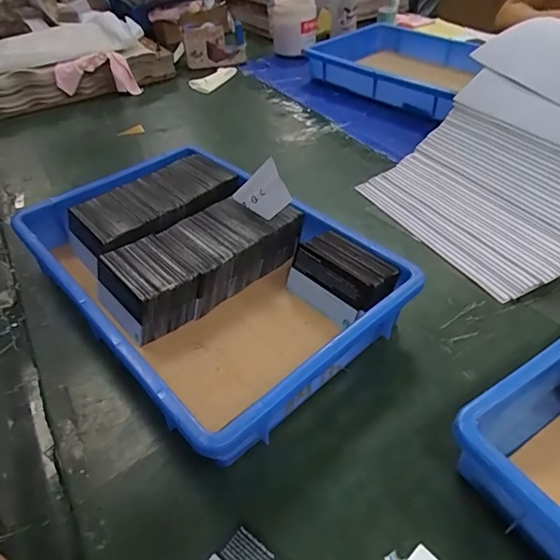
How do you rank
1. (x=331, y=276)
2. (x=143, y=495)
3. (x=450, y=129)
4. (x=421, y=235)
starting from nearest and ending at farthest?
(x=143, y=495) < (x=331, y=276) < (x=421, y=235) < (x=450, y=129)

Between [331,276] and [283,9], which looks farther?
[283,9]

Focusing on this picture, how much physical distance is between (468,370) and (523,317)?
0.293 ft

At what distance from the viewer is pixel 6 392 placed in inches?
15.27

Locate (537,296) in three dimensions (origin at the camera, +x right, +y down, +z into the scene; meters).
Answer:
(0.254, 0.016, 0.452)

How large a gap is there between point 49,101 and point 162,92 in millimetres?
204

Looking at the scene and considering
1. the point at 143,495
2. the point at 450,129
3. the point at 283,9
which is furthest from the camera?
the point at 283,9

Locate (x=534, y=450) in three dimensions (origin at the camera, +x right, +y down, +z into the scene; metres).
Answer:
(0.184, 0.124, 0.333)

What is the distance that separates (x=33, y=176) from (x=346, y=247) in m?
0.47

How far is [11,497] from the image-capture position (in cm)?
32.6

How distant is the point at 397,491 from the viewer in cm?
31.7

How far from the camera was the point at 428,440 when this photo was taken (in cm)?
34.4

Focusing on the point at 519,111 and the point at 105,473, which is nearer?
the point at 105,473

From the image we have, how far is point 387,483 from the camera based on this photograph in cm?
32.1

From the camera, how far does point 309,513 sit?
12.15 inches

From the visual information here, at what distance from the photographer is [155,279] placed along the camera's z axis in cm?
38.8

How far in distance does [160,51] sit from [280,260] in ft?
2.19

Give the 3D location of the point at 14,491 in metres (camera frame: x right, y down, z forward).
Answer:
(-0.200, 0.160, 0.329)

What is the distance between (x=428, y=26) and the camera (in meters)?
1.19

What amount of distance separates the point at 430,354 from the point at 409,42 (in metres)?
0.81

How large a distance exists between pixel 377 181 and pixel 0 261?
480 mm

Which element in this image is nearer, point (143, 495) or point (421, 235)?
point (143, 495)

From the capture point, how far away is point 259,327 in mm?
409
